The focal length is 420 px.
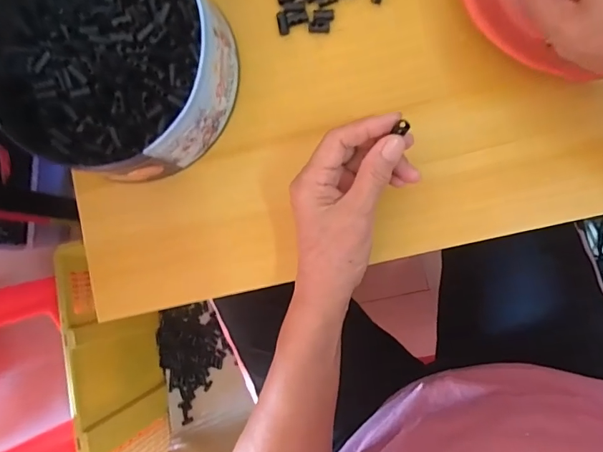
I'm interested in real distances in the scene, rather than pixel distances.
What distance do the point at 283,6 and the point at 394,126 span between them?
16.3 cm

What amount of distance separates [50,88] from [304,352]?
1.002ft

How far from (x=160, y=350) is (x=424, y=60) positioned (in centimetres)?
79.2

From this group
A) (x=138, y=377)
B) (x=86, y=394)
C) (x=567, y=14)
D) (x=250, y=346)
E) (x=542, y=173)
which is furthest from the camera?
(x=138, y=377)

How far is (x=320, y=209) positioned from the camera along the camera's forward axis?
0.948 feet

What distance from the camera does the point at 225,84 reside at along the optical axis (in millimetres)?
344

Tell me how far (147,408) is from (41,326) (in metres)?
0.398

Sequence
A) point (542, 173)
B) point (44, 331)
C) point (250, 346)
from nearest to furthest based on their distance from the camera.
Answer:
point (542, 173)
point (250, 346)
point (44, 331)

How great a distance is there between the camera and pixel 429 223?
344 mm

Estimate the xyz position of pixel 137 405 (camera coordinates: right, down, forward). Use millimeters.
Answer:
(-311, 342, 810)

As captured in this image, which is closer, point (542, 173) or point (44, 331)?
point (542, 173)

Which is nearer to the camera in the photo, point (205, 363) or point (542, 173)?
point (542, 173)

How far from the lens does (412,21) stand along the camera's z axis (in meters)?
0.353

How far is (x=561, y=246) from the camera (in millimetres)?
438

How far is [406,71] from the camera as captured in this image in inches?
13.92

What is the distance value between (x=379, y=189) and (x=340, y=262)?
5.7 cm

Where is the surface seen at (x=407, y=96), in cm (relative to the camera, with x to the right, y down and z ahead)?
(8.9, -10.8, 35.2)

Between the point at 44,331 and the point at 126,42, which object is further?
the point at 44,331

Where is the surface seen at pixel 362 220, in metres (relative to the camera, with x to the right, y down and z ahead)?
(0.042, -0.004, 0.286)

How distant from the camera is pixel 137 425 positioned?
0.794 m

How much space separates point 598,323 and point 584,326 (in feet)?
0.059

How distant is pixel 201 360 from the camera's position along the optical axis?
0.894 metres

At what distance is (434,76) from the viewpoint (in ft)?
1.136
